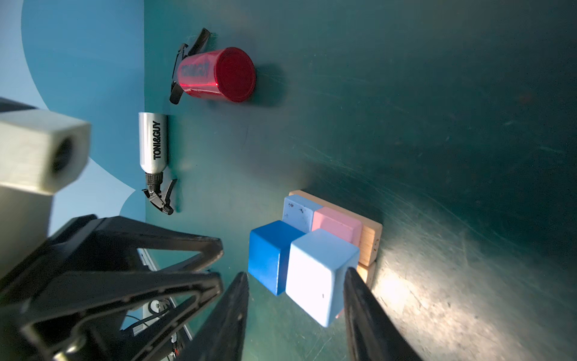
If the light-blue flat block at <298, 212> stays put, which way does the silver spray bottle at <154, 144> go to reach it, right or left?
right
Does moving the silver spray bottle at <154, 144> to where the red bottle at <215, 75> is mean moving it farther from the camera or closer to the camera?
closer
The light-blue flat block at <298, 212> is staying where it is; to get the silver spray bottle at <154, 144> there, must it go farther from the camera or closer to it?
closer
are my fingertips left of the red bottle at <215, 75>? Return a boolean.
false
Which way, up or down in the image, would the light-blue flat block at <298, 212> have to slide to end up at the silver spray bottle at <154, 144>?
up
